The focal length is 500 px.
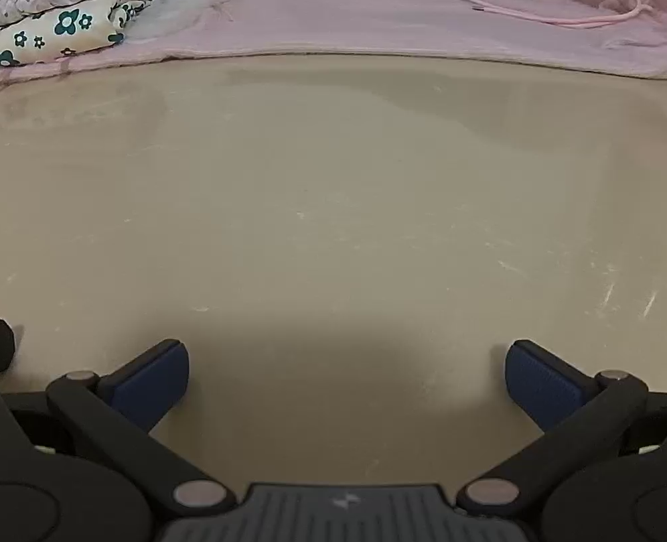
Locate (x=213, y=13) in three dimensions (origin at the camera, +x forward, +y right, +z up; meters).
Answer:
(0.416, -0.114, 0.237)

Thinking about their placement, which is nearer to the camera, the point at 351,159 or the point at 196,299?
the point at 196,299

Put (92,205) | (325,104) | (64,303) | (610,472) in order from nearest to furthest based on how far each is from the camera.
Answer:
(610,472) < (64,303) < (92,205) < (325,104)

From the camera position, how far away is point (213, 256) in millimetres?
201

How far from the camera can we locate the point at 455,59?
0.375 metres

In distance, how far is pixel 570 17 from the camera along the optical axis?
0.455 meters

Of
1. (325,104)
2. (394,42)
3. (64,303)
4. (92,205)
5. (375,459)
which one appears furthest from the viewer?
(394,42)

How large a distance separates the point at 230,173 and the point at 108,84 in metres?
0.199

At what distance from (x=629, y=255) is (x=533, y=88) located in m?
0.191

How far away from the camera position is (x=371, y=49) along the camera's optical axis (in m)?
0.380

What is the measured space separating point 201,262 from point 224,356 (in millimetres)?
50

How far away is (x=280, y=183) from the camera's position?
9.47 inches

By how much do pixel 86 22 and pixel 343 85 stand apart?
240 mm

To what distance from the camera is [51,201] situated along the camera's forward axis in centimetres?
23.5

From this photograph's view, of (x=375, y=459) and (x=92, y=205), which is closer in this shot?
(x=375, y=459)

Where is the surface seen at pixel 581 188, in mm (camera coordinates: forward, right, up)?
(234, 128, 41)

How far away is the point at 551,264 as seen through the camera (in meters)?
0.193

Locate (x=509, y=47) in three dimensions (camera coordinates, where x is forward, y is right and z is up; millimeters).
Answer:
(377, 148, 187)

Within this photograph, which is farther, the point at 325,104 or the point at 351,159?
the point at 325,104

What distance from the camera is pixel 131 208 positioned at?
0.748 feet

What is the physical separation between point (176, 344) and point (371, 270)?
0.086 metres

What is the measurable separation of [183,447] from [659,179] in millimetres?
274

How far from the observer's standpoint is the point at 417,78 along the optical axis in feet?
1.128
